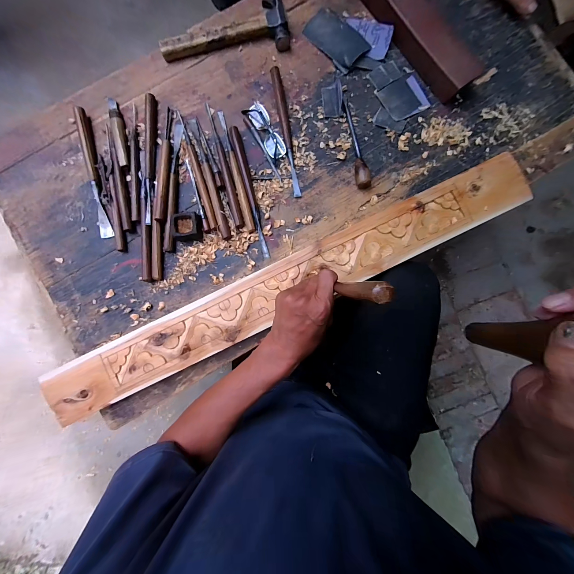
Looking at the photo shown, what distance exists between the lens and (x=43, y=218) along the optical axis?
0.49 metres

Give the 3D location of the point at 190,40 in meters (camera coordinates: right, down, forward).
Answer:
(-0.186, -0.476, 0.483)

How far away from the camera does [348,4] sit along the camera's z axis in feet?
1.67

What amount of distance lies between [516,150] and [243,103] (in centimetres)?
53.0

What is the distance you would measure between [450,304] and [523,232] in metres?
0.37

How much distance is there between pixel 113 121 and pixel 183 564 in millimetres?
662

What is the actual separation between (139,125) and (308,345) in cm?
53.1

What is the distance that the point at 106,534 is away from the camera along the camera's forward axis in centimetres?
22.5

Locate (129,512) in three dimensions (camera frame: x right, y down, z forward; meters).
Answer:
(-0.153, 0.220, 0.244)

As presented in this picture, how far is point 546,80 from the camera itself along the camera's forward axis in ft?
1.60

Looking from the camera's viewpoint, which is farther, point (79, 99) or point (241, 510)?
point (79, 99)

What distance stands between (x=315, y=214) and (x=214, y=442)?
408 millimetres

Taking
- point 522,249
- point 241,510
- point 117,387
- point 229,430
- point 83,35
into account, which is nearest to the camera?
point 241,510

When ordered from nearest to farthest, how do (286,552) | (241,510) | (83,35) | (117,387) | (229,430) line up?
(286,552) < (241,510) < (229,430) < (117,387) < (83,35)

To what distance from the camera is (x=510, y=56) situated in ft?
1.62

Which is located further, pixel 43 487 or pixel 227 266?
pixel 43 487

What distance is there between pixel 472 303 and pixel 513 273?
18.2 centimetres

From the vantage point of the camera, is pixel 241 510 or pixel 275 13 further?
pixel 275 13

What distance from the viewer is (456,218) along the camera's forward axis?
1.444 feet

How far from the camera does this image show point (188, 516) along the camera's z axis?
0.24 meters

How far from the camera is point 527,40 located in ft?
1.61

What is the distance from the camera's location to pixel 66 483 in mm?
931

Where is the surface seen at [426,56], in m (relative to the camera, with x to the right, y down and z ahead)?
(0.259, -0.428, 0.465)
